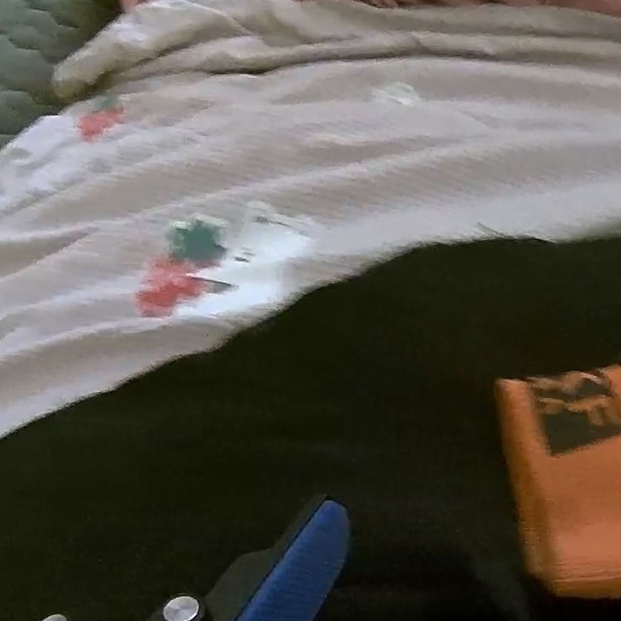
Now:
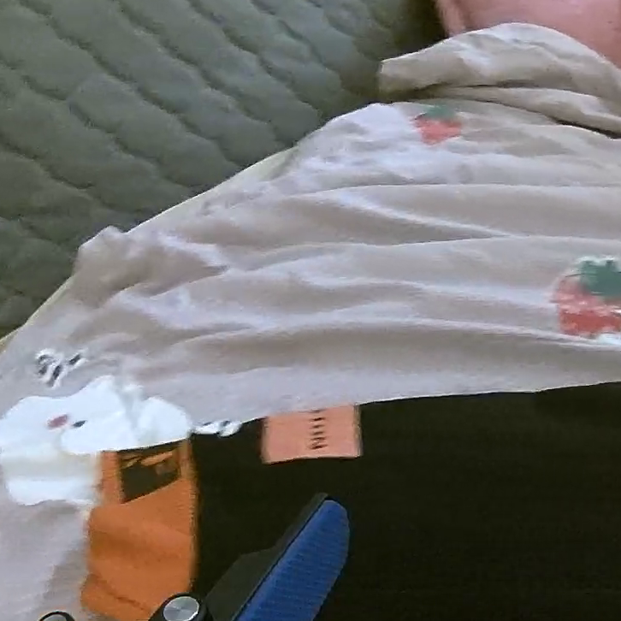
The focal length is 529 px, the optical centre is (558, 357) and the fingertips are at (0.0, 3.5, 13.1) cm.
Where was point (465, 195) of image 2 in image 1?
[86, 192]
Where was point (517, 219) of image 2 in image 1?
[132, 200]
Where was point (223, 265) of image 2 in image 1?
out of view
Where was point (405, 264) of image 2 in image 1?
[32, 286]
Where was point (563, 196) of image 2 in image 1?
[176, 159]
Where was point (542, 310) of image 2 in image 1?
[130, 296]
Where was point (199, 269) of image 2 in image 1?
out of view
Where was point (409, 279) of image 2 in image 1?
[31, 301]
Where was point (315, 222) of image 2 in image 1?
out of view
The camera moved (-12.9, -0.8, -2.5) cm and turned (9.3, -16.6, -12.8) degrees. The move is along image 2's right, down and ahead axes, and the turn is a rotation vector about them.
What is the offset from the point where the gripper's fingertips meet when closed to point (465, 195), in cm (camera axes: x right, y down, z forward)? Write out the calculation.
In image 1: (86, 192)
Lens distortion: too large to triangulate
Estimated depth: about 32.9 cm
Right of the camera: about -6.0 cm
Down from the camera: about -10.5 cm
Offset = (right, down, depth) - fingertips = (-6.0, -10.5, 32.9) - (0.0, 3.5, 13.1) = (-6.0, -14.0, 19.8) cm
Between the fingers? no
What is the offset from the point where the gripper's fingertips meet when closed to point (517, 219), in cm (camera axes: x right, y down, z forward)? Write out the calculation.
In image 1: (132, 200)
Lens distortion: too large to triangulate
Estimated depth: about 32.5 cm
Right of the camera: about -2.6 cm
Down from the camera: about -8.7 cm
Offset = (right, down, depth) - fingertips = (-2.6, -8.7, 32.5) - (0.0, 3.5, 13.1) = (-2.6, -12.2, 19.4) cm
Between the fingers? no
